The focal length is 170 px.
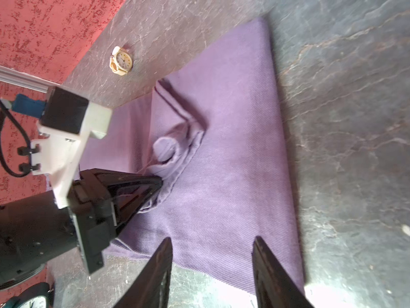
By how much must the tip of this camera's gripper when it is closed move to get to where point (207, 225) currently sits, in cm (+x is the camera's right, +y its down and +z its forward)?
(0.1, 2.1, 8.7)

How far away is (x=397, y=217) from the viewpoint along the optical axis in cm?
11.2

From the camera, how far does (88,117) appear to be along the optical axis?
149 millimetres

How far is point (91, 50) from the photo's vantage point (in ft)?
1.60

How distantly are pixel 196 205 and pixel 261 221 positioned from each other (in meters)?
0.07

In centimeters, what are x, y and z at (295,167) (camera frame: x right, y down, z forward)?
(8.0, 1.1, 15.1)

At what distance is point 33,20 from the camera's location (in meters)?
0.44

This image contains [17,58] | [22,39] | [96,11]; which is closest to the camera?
[96,11]

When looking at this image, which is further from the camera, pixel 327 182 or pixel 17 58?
pixel 17 58

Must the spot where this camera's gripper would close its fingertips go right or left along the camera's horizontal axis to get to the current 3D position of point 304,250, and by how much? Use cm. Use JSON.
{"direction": "right", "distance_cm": 8.1}

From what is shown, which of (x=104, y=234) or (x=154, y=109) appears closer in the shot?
(x=104, y=234)

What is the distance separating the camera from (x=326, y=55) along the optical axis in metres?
0.14

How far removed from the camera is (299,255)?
0.14 m

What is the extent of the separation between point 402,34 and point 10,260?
32.0cm

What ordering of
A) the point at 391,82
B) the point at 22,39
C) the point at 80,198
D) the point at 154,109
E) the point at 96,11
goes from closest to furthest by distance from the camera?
the point at 391,82 → the point at 80,198 → the point at 154,109 → the point at 96,11 → the point at 22,39

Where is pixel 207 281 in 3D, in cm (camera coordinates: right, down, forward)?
(0.3, 13.4, 19.9)

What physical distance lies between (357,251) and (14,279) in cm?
25.8

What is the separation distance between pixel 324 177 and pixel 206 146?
108 millimetres

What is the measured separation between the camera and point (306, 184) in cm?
14.6

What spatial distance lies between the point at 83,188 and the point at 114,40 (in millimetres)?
372

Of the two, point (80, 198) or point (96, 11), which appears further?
point (96, 11)

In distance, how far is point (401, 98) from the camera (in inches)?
4.48

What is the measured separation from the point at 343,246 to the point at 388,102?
0.10 metres

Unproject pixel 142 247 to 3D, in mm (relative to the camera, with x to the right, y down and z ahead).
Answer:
(-83, 116, 236)

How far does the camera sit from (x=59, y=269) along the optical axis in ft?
1.67

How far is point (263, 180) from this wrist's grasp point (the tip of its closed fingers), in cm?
8.3

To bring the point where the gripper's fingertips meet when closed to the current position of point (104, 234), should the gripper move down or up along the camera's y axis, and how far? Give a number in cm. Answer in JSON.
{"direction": "down", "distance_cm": 1.9}
